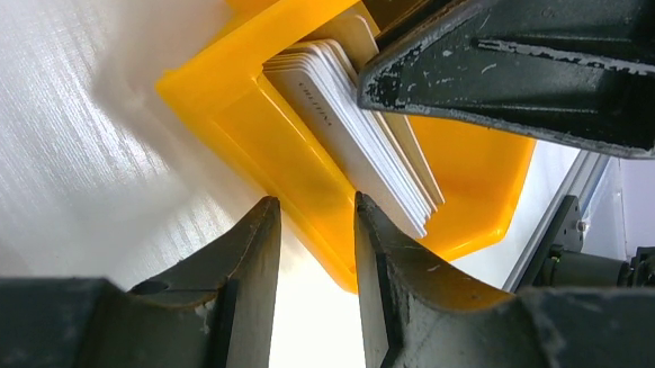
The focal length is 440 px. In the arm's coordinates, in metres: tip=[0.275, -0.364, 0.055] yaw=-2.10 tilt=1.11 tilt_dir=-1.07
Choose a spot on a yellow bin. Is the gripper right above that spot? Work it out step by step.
Yellow bin: at (221, 95)
Spot straight below the gripper: (311, 205)
Error right in the image ≈ -0.037 m
Error up in the image ≈ 0.034 m
Image right, in the arm's axes = (cos(yaw), sin(yaw)) = (cos(-2.10), sin(-2.10)) = (-0.505, -0.863)
Image up, in the arm's axes = (-sin(yaw), cos(yaw)) = (0.863, -0.505)
Move = error right × image right + error up × image up = -0.037 × (-0.505, -0.863) + 0.034 × (0.863, -0.505) = (0.048, 0.015) m
Goal = tip + move = (0.275, -0.364) + (0.048, 0.015) = (0.323, -0.349) m
Length of the move = √(0.048² + 0.015²) = 0.050 m
Lined up (within 0.02 m)? 0.050 ≥ 0.02, so no
